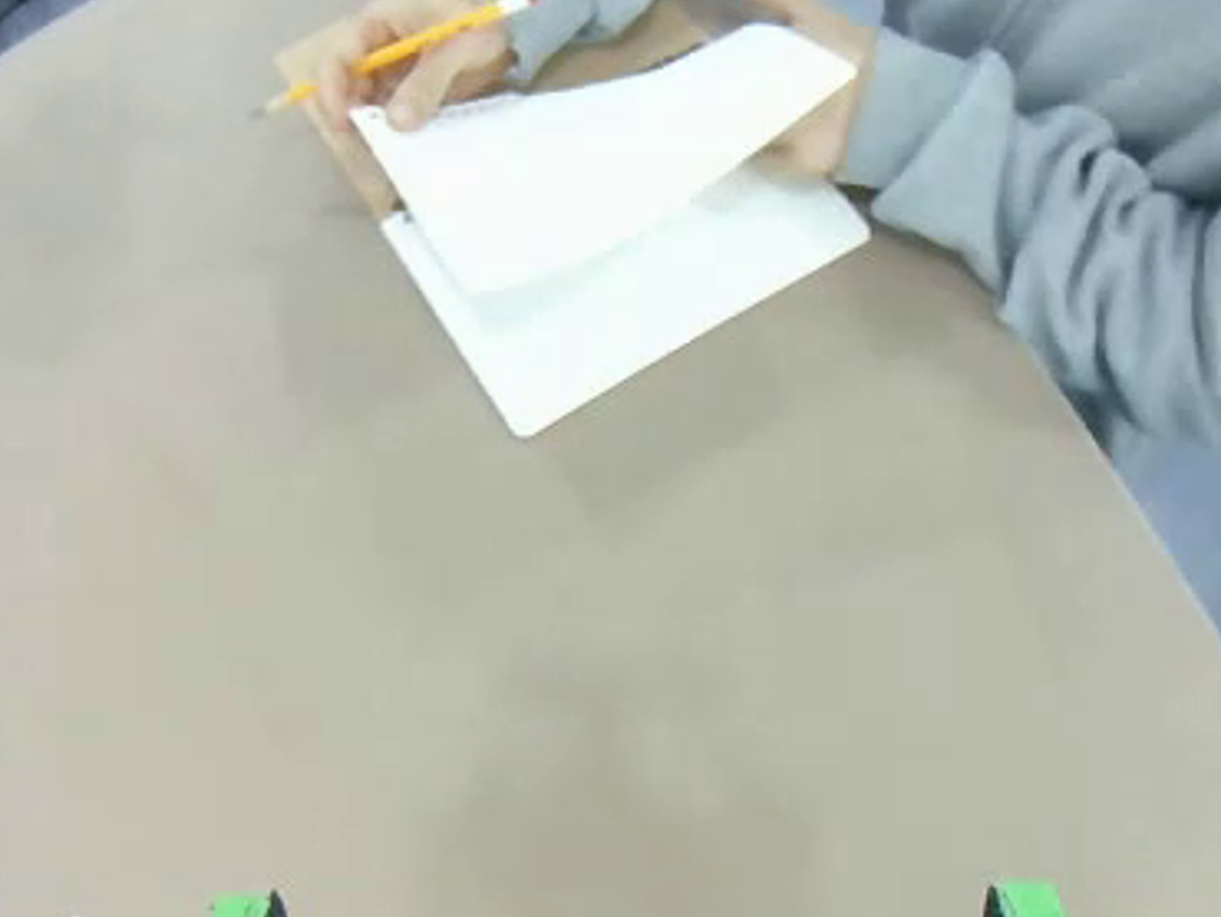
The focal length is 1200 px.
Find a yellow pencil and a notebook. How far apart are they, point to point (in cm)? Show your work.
Yellow pencil: at (394, 54), depth ≈ 49.5 cm
Notebook: at (592, 225), depth ≈ 48.6 cm
Difference in the image plane ≈ 13.6 cm
Depth difference = 49.5 - 48.6 = 0.9 cm
Total distance = sqrt(difference in the image plane^2 + depth difference^2) = sqrt(13.6^2 + 0.9^2) = 13.6 cm
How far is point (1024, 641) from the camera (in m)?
0.56
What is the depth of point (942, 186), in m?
0.54
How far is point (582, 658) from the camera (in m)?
0.54
